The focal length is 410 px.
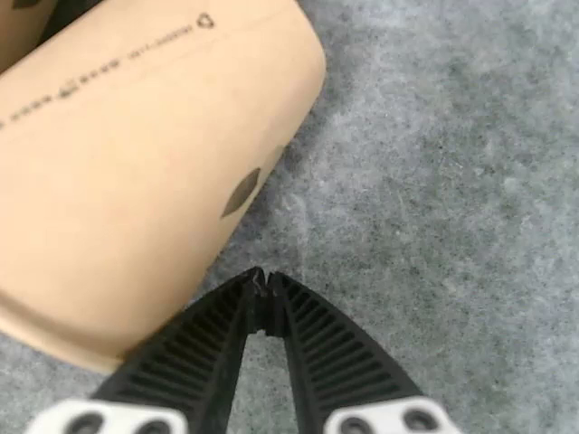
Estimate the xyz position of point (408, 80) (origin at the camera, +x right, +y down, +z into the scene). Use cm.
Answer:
(4.0, -5.0, 14.9)

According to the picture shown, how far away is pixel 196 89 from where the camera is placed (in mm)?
99

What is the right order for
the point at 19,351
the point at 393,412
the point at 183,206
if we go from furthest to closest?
the point at 19,351
the point at 183,206
the point at 393,412

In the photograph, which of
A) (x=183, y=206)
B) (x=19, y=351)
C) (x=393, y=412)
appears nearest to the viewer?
(x=393, y=412)

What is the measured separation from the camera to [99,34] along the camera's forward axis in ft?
0.313

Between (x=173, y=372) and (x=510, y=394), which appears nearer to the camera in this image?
(x=173, y=372)

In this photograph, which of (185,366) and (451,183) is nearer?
(185,366)

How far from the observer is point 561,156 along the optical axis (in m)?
0.148

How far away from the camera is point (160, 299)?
0.098 m

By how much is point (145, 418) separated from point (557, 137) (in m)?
0.157

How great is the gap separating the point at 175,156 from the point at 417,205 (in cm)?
8.7

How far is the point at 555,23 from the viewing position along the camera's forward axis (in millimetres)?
153

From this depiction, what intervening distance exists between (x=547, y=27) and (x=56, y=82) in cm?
16.4

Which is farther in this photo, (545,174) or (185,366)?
(545,174)

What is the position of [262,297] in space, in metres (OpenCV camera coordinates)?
(-0.011, 0.024, 0.122)

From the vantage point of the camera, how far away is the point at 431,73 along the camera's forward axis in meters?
0.150

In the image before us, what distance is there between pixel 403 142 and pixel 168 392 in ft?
0.362

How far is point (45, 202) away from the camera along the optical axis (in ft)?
0.275

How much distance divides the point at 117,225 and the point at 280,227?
63mm

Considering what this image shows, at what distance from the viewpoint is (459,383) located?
0.459 ft

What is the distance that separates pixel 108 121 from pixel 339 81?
0.283ft

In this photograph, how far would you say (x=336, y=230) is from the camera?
0.472 feet

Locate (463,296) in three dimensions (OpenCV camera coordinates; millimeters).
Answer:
(58, 27, 143)
